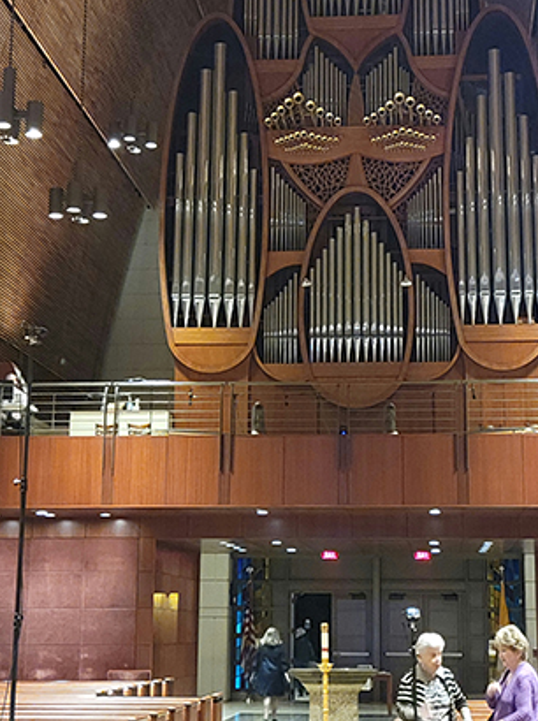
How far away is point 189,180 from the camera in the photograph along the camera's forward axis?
15.4 meters

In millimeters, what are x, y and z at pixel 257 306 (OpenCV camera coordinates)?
(-129, -608, 14693)

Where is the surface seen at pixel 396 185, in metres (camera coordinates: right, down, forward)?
(1.49, -2.05, 15.06)

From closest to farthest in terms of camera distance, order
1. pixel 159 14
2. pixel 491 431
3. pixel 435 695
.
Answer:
pixel 435 695, pixel 491 431, pixel 159 14

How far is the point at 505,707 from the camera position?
6.47 m

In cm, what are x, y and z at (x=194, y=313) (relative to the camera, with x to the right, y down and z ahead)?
(-86, -54, 1501)

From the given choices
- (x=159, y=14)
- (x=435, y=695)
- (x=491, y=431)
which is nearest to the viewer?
(x=435, y=695)

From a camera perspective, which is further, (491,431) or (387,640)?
(387,640)

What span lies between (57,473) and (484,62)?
7.16 metres

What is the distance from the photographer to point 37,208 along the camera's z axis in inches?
608

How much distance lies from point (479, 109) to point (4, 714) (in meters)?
9.44

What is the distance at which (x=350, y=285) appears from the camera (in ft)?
47.6

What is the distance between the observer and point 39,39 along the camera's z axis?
1390 cm

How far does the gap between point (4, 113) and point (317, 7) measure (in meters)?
6.49

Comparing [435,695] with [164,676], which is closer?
[435,695]

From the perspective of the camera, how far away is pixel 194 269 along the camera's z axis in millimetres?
15079

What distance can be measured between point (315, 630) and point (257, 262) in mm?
7269

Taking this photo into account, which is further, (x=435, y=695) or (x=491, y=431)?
(x=491, y=431)

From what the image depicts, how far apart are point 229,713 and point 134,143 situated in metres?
7.88

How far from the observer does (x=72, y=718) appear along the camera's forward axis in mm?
8501

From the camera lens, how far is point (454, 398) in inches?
566

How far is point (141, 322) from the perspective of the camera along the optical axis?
19.6 m

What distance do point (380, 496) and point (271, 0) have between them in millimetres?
6447
